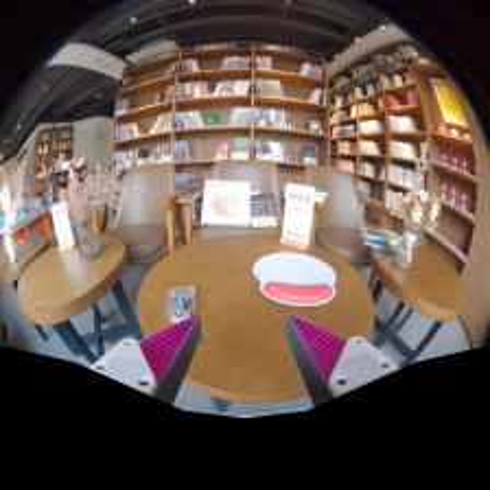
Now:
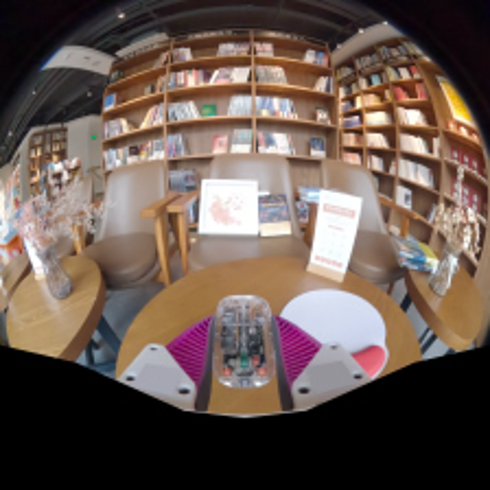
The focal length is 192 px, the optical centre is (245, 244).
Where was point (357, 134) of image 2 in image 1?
[351, 142]
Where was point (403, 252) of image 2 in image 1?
[366, 234]
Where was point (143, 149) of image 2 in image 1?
[151, 153]
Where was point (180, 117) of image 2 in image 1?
[186, 125]
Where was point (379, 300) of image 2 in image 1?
[335, 262]
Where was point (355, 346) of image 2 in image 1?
[306, 283]
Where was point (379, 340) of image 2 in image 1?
[329, 283]
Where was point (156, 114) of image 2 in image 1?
[165, 121]
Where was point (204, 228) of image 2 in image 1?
[206, 219]
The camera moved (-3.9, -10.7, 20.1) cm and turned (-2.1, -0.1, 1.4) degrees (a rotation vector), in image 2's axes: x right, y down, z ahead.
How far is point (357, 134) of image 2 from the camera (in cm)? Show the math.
Same point in image 1: (351, 142)
Lens distortion: too large to triangulate
Estimated depth: about 262.4 cm
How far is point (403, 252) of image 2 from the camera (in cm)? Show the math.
Same point in image 1: (366, 234)
Lens distortion: too large to triangulate
Estimated depth: about 49.5 cm
